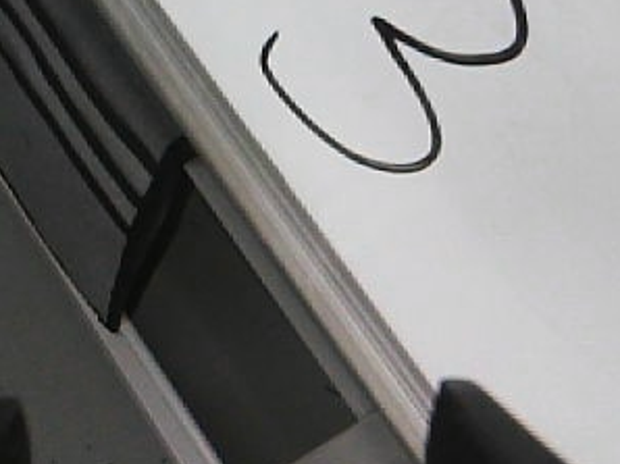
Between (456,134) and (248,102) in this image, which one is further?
(248,102)

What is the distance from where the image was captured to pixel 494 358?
1.007 ft

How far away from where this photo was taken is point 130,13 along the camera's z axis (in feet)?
1.136

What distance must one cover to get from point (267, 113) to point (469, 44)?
7.2 cm

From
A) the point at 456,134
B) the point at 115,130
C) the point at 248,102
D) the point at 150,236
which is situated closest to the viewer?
the point at 456,134

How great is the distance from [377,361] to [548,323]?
0.182 ft

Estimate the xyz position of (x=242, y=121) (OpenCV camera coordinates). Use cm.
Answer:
(-2.2, -3.7, 33.6)

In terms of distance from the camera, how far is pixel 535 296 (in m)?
0.297

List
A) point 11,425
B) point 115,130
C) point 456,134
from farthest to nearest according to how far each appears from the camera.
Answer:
1. point 115,130
2. point 456,134
3. point 11,425

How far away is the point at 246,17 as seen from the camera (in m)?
0.327

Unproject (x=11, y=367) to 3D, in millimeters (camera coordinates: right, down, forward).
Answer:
(-326, 148, 1103)

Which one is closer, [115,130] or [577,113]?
[577,113]

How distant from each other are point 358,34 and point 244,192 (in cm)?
6.6

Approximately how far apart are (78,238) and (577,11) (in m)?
0.424

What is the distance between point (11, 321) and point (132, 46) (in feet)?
2.739

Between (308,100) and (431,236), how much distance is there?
0.189 feet

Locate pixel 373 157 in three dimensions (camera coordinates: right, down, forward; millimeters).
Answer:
(19, -23, 314)

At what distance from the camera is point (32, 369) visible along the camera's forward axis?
3.632 ft

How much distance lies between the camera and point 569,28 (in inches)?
10.89

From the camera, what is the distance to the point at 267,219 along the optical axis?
1.093ft

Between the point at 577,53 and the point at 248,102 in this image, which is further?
the point at 248,102

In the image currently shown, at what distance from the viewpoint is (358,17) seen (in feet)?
1.008

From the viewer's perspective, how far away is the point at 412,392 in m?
0.321
